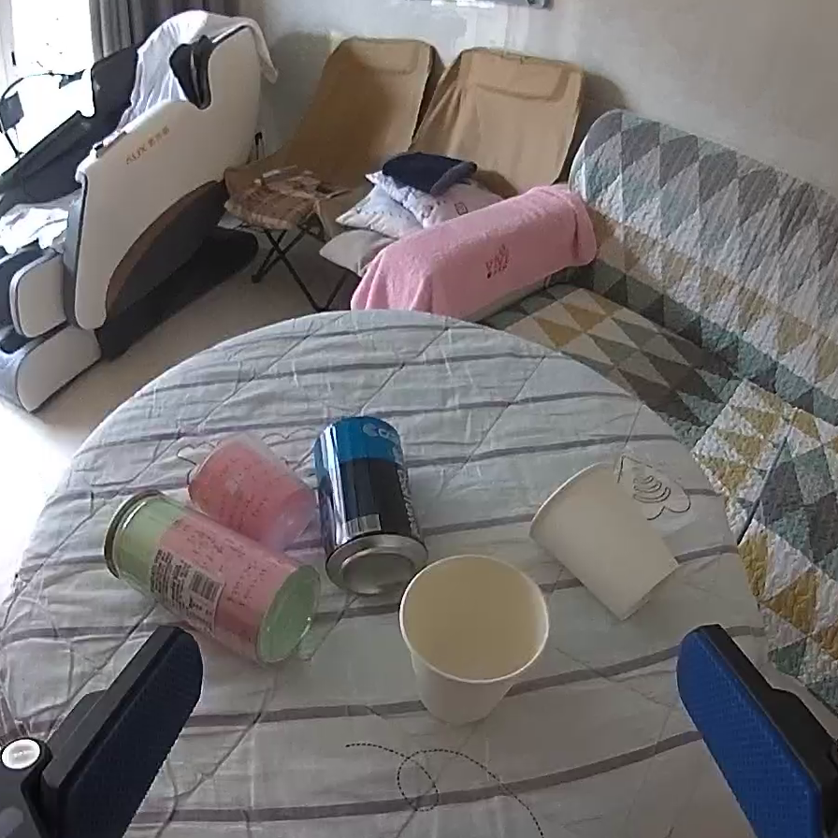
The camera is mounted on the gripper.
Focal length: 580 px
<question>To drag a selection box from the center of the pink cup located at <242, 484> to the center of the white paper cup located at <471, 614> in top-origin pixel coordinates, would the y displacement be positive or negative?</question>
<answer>positive</answer>
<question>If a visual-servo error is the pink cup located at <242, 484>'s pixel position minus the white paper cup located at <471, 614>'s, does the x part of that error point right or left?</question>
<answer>left</answer>
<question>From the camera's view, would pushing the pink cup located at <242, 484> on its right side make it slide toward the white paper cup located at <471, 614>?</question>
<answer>no</answer>
